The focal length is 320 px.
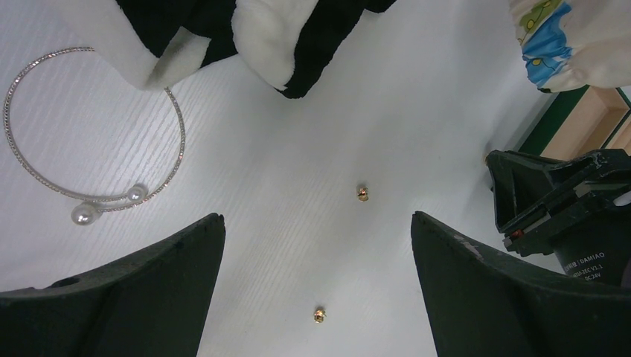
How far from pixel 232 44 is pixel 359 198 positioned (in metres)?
0.160

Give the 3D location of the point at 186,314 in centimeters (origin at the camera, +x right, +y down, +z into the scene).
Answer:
(-4.4, 4.5, 10.5)

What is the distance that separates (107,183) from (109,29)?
0.109 m

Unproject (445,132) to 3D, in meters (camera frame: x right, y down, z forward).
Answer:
(0.116, -0.044, 0.298)

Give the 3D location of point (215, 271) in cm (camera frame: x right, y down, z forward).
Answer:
(-4.4, 3.9, 13.5)

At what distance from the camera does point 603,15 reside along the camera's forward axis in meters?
0.161

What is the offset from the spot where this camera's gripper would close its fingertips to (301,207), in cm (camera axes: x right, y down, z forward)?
(-1.4, 0.6, 12.7)

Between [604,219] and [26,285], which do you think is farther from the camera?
[26,285]

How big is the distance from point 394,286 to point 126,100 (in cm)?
28.1

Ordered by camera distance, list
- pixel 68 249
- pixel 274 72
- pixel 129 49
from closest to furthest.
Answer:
pixel 129 49 < pixel 274 72 < pixel 68 249

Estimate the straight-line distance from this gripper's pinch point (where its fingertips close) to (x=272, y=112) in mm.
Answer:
131

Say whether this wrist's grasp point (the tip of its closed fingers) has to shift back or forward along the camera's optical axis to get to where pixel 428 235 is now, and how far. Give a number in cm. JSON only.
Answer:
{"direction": "back", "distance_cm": 2.7}

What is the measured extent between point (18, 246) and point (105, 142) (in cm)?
9.6

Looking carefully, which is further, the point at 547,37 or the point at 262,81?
the point at 262,81

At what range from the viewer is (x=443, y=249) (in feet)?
0.357

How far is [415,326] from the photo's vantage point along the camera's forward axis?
0.336 m

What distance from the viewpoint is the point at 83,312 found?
0.061 metres

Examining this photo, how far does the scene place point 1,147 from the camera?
0.211 meters

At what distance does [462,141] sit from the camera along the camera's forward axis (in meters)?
0.305

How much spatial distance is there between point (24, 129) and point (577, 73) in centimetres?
34.5

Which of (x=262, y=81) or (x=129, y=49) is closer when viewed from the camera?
(x=129, y=49)

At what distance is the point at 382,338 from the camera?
0.328 metres

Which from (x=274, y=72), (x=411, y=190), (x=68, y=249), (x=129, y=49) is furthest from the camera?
(x=411, y=190)

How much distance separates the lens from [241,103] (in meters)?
0.246

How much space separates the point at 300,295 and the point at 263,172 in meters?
0.119

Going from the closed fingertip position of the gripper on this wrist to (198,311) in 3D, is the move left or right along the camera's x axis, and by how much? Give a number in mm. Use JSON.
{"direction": "left", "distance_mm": 43}

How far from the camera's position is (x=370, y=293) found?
1.025 feet
